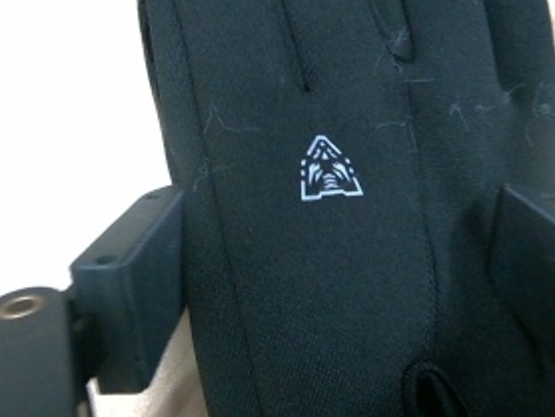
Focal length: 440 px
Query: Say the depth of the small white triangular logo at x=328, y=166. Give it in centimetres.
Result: 9.7 cm
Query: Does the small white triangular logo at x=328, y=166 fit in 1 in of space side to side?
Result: Yep
